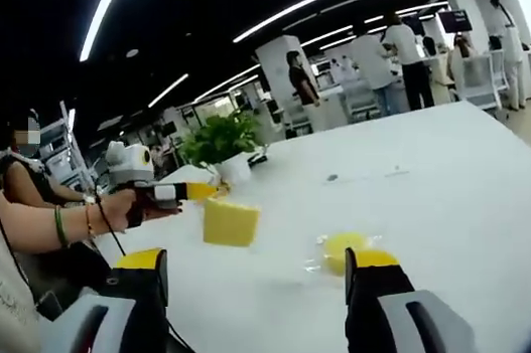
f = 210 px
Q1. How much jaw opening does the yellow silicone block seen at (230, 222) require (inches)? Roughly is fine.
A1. 3 in

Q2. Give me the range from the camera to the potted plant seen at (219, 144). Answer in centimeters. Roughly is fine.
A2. 82 cm

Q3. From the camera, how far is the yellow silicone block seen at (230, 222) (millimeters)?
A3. 315 mm

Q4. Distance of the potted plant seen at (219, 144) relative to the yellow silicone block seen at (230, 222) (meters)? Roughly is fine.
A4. 0.54 m

